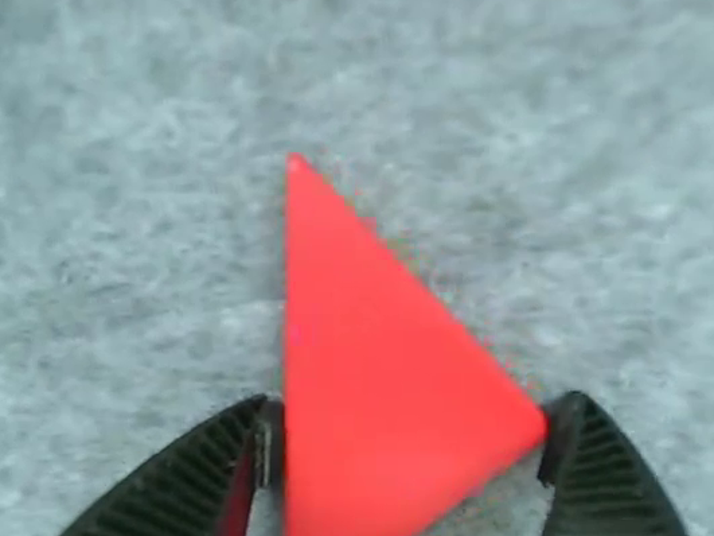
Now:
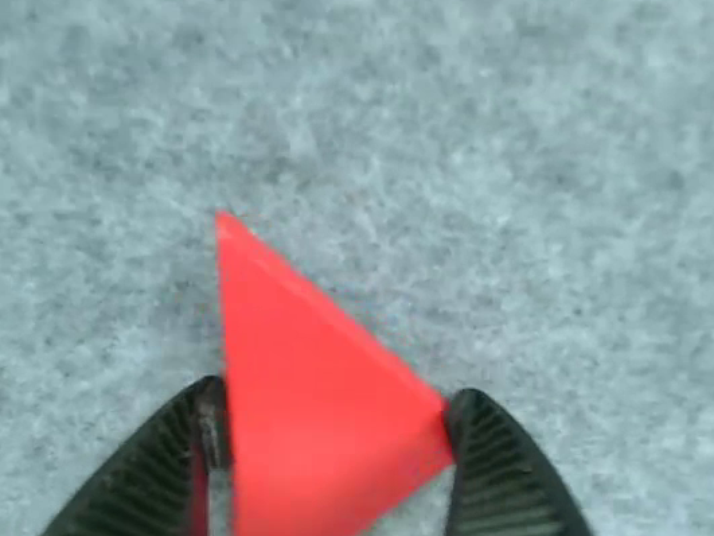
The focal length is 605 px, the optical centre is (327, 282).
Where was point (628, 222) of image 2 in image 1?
hidden
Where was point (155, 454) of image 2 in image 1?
on the gripper
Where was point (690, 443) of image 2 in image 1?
out of view
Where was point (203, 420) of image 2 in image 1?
on the gripper
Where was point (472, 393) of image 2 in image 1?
on the gripper
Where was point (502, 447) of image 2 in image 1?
on the gripper
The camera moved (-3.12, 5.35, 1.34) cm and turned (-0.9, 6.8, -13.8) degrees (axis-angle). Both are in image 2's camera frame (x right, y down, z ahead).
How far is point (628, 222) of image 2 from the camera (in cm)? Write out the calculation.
Same point in image 1: hidden, so can't triangulate
Depth by eye: about 11.0 cm
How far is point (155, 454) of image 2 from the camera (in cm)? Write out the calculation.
Same point in image 1: it moves with the camera, so can't triangulate
Depth by eye: about 9.7 cm
